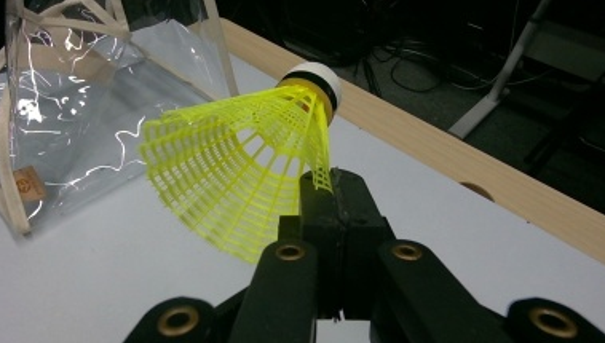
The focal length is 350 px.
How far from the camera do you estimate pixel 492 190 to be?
391 millimetres

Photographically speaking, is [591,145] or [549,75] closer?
[591,145]

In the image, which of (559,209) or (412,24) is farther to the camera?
(412,24)

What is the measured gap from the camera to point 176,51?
0.52 m

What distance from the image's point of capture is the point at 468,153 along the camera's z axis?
1.408 ft

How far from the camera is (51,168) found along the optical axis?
12.84 inches

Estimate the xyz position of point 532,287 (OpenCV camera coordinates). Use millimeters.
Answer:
(194, 98, 290)

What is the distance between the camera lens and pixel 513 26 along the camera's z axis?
1.51 meters

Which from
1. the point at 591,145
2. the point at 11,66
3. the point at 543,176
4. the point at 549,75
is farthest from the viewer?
the point at 549,75

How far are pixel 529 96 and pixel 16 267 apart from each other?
1931 mm

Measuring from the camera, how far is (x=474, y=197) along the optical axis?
351 mm

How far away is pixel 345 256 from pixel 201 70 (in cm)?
46.0

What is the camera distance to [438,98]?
63.03 inches

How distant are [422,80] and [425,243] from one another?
5.076ft

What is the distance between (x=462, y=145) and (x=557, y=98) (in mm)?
1599

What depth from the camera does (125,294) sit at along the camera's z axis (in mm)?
268

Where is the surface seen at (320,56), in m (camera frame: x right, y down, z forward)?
(0.090, -0.588, 1.783)

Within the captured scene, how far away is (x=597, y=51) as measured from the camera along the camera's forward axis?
1.22 metres

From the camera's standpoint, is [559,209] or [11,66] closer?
[11,66]

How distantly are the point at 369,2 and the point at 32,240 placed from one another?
1757 mm

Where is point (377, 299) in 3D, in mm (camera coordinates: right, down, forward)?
(17, 29, 77)

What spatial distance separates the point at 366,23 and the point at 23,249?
5.681 feet

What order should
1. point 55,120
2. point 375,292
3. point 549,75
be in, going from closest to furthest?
point 375,292 < point 55,120 < point 549,75
